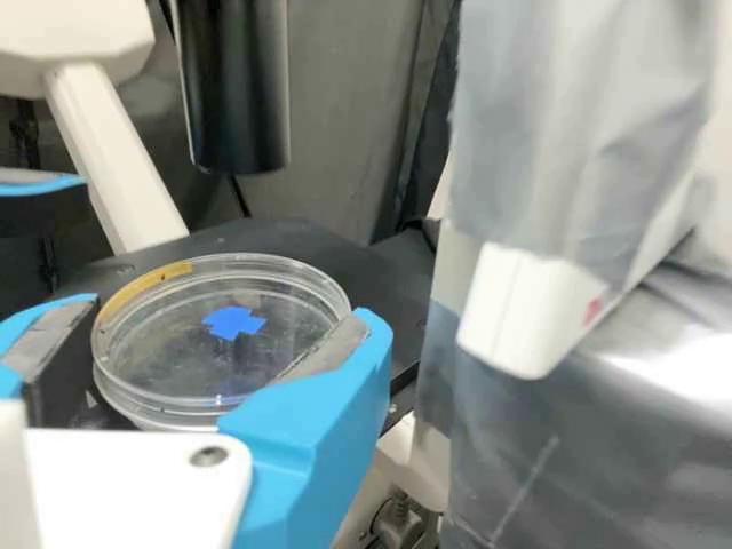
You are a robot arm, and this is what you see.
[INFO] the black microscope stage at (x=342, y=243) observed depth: 34.1 centimetres
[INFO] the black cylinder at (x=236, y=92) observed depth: 20.4 centimetres
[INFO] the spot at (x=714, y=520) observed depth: 10.4 centimetres
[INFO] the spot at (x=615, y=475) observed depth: 11.5 centimetres
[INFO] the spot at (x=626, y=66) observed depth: 8.3 centimetres
